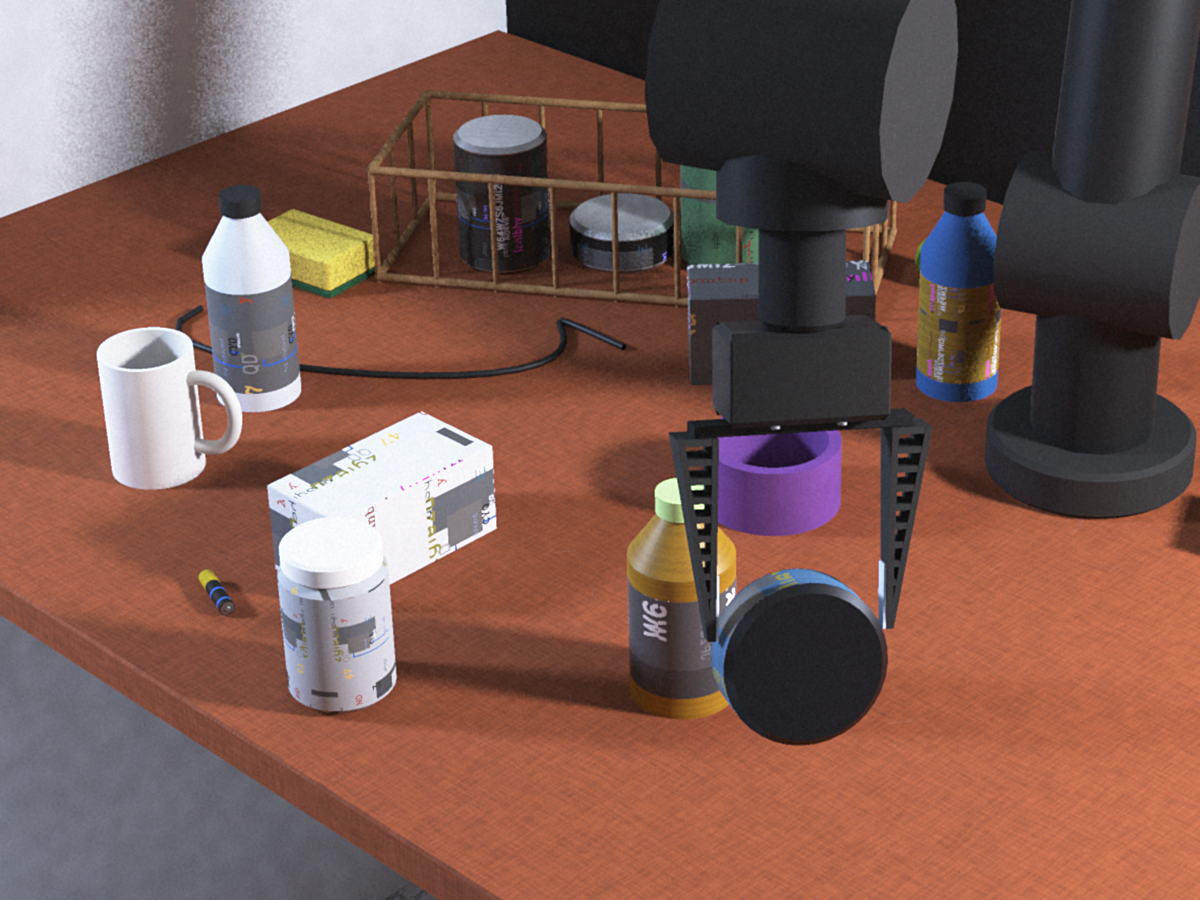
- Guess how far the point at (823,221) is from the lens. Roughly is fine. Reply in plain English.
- Its depth is about 128 cm.
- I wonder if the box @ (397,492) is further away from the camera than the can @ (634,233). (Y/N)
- N
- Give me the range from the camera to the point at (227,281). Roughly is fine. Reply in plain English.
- I'd say 194 cm.
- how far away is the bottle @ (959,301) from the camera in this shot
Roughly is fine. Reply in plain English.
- Close to 193 cm.
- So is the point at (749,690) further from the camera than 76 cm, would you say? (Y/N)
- Y
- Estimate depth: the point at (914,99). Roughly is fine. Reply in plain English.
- 127 cm.
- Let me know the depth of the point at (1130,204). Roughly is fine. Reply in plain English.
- 175 cm, roughly.
